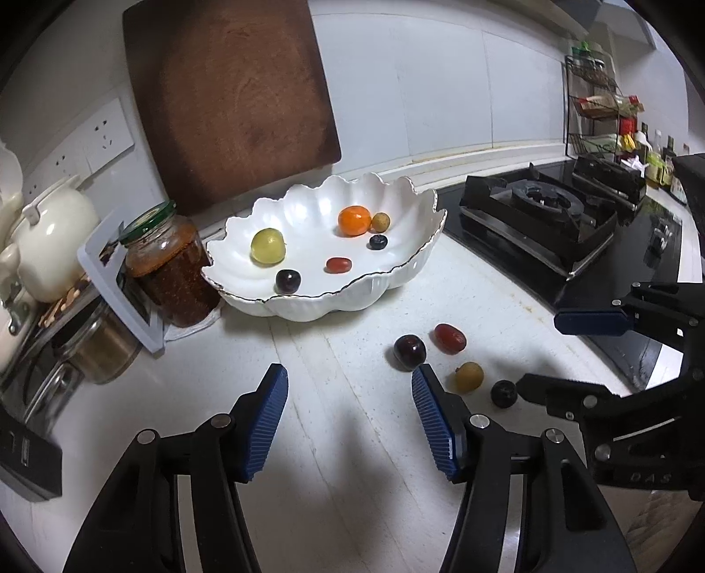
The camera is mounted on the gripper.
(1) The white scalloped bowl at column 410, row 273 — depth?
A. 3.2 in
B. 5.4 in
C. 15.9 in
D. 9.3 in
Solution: D. 9.3 in
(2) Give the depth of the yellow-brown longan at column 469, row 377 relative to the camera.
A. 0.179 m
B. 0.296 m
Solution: A. 0.179 m
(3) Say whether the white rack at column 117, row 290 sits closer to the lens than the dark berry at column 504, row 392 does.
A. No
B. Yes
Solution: A. No
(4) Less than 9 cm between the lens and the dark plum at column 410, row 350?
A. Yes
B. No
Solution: B. No
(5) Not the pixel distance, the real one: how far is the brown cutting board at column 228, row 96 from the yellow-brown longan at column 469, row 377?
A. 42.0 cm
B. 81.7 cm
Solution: A. 42.0 cm
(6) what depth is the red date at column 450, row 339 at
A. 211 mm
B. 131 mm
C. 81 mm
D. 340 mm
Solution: A. 211 mm
